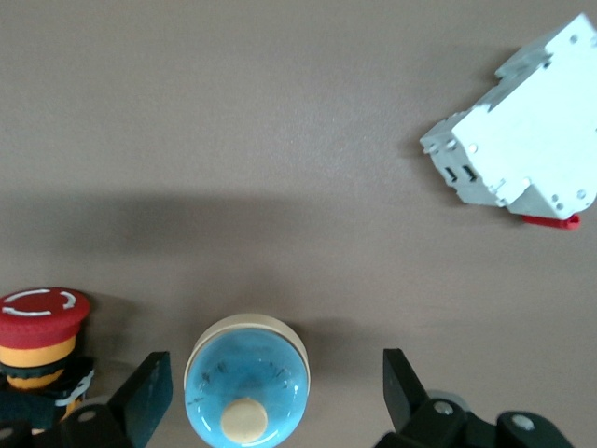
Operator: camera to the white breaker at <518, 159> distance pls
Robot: 15.4 centimeters.
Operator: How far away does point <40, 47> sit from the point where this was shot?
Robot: 16.5 centimeters.
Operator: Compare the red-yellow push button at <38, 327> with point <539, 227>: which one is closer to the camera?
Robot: The red-yellow push button at <38, 327>.
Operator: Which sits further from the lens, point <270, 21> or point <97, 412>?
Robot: Point <270, 21>.
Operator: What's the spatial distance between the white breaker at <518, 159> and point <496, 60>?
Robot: 6.3 centimeters.
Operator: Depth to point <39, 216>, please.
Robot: 17.3 centimeters.
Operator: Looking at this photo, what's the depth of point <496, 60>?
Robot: 18.3 centimeters.
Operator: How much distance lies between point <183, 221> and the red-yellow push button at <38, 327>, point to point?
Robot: 7.4 centimeters.
